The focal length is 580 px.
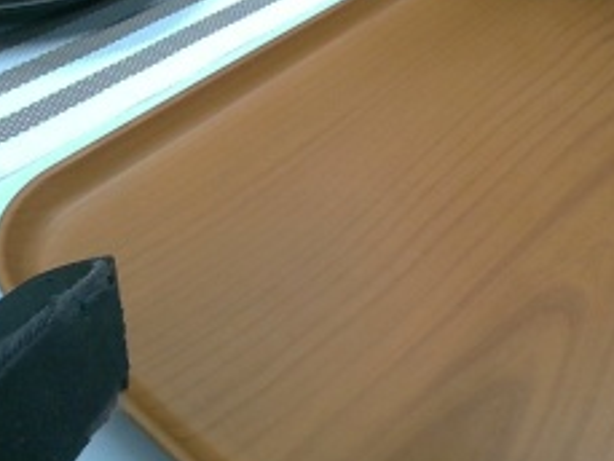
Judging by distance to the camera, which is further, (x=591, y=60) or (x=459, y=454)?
(x=591, y=60)

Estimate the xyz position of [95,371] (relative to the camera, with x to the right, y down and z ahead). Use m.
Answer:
(-0.028, 0.019, 0.081)

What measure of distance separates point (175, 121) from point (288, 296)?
3.11 inches

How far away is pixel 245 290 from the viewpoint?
0.17m

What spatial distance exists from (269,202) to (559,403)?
0.11 meters

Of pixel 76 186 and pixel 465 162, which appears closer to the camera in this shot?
pixel 76 186

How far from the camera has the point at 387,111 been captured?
0.739 feet

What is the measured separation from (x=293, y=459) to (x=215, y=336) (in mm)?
40

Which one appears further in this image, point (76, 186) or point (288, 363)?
point (76, 186)

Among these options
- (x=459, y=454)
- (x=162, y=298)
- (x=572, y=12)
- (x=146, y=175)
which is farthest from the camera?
(x=572, y=12)

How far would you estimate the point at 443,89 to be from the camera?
0.24 m

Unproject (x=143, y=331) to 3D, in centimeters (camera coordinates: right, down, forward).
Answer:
(-4.4, 2.7, 16.2)

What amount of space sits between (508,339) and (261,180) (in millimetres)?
94

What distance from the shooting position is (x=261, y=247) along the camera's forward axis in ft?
0.59

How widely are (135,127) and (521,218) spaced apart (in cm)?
13.3

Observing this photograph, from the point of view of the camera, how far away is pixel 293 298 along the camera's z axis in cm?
17.1

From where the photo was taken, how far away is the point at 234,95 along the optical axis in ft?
0.73

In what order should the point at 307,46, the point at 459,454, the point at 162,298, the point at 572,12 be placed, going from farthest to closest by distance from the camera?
the point at 572,12 → the point at 307,46 → the point at 162,298 → the point at 459,454

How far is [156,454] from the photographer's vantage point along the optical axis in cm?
14.4

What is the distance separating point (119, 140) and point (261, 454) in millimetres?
110

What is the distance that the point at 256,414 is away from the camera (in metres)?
0.15

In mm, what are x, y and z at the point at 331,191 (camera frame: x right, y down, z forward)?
(9, -13, 198)

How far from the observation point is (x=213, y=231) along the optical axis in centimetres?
18.4
